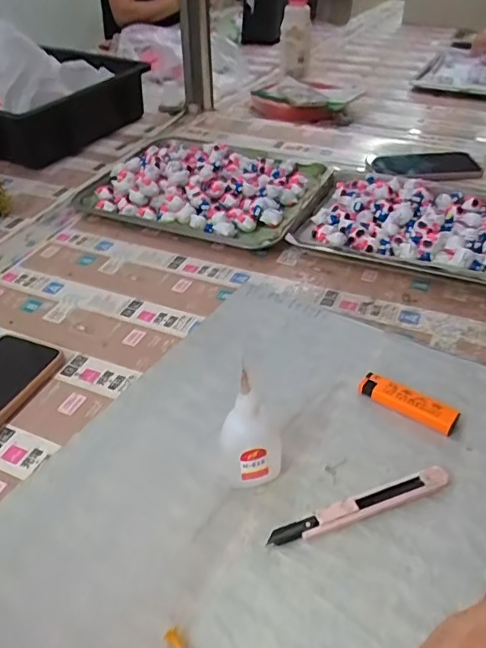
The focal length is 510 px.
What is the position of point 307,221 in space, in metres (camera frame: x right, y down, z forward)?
(0.082, -0.132, 0.659)

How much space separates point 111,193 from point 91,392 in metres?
0.350

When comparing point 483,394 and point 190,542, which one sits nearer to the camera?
point 190,542

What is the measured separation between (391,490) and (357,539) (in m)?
0.043

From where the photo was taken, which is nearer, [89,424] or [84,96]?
[89,424]

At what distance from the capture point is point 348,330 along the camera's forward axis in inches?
19.97

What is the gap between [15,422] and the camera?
43.5 centimetres

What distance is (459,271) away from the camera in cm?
53.5

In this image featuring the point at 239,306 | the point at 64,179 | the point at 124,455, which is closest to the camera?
the point at 124,455

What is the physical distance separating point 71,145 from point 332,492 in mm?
731

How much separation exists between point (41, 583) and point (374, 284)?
1.378 feet

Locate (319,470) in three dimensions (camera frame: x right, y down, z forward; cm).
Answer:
(5.7, 10.9, 38.4)

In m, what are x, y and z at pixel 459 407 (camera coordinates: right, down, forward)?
(0.180, 0.069, 0.428)

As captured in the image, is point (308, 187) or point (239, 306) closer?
point (239, 306)

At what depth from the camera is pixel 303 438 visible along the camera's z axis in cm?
40.9

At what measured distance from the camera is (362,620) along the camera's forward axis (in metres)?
0.304

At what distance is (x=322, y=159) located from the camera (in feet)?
2.737

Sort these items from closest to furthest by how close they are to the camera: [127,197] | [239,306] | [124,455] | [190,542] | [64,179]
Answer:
[190,542] → [124,455] → [239,306] → [127,197] → [64,179]

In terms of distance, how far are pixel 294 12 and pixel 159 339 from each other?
2.862ft

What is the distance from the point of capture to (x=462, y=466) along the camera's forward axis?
38.7 cm

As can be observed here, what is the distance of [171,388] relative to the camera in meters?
0.457

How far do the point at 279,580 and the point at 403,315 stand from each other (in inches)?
11.78

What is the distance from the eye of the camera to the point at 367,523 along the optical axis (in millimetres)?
350
